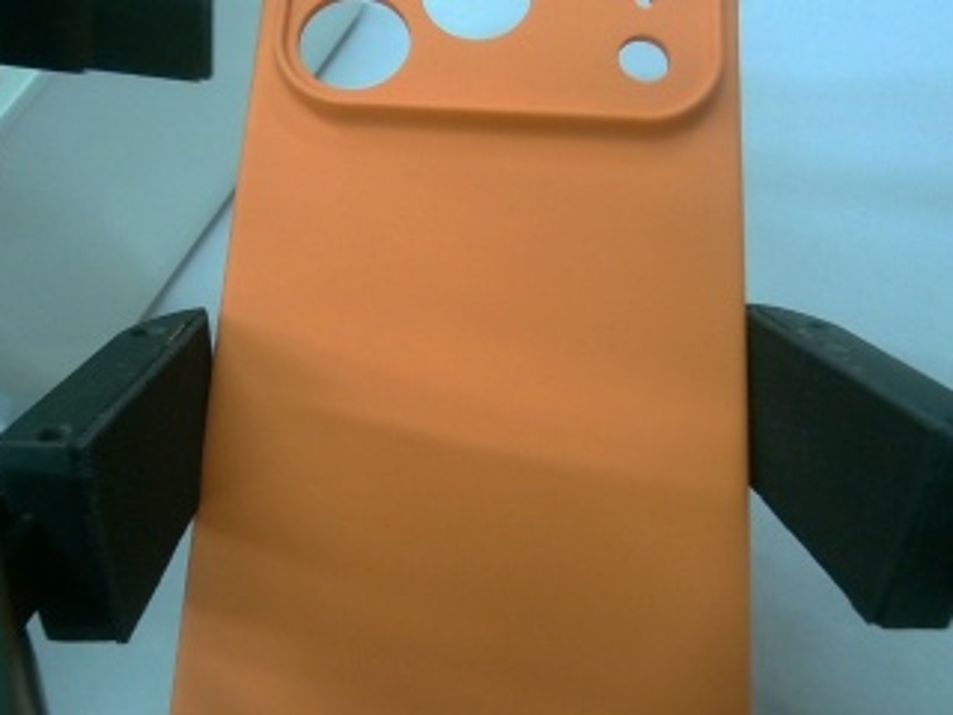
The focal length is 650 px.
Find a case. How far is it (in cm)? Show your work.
Location: (480, 370)
Edge pixels: (218, 357), (746, 357)
Apparent size = 746 − 218 = 528 px
Physical size ≈ 6.8 cm
Depth = focal length × physical size / apparent size = 650 × 6.8 / 528 = 8.4 cm
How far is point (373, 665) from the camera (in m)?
0.080
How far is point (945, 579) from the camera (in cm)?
6.4
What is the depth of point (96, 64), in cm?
14.0
